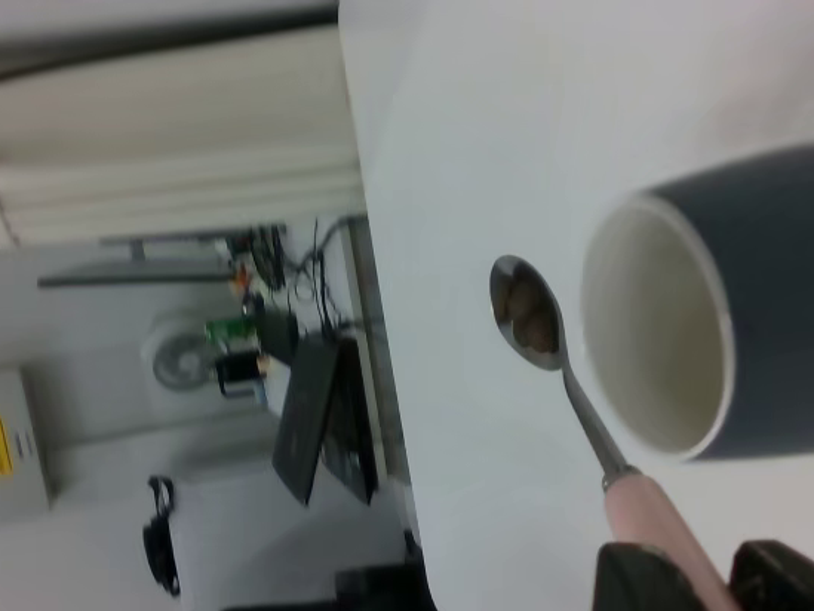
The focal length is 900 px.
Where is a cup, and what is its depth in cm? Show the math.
Location: (703, 267)
Opposite edges: (700, 174), (700, 457)
Apparent size = 457 - 174 = 283 px
Real size ≈ 7.7 cm
Depth = focal length × real size / apparent size = 900 × 7.7 / 283 = 24.5 cm
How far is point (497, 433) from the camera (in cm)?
63.5
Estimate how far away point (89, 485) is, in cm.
299.0
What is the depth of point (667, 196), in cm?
24.1
